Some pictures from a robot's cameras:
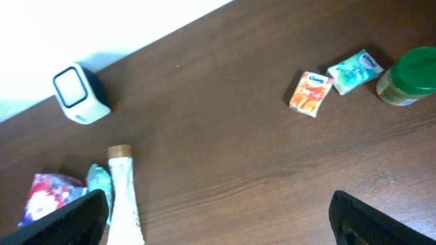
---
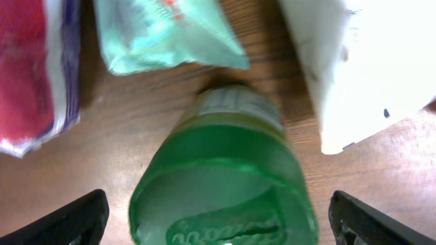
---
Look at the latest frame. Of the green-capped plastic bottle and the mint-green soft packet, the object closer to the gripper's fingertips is the green-capped plastic bottle.
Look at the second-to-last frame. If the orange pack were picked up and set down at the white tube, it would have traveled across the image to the left.
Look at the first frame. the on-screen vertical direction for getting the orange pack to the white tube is down
